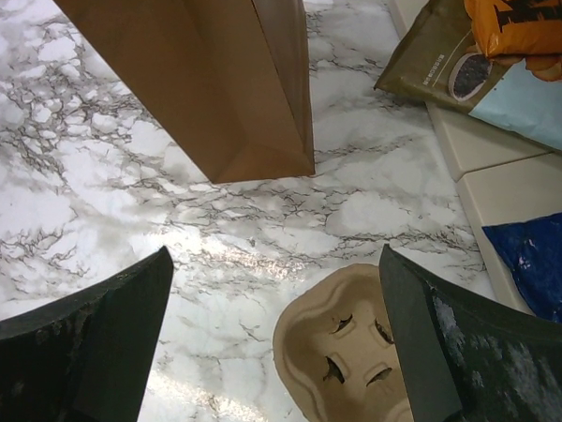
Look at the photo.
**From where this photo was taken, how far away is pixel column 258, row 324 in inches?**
13.7 in

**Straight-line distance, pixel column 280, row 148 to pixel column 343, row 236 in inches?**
4.1 in

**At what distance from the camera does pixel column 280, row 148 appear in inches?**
13.2 in

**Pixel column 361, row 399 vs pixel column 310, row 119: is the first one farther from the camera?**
no

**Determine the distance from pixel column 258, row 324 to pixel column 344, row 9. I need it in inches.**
14.5 in

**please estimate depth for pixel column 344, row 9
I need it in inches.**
17.0 in

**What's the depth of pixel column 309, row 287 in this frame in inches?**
13.7 in

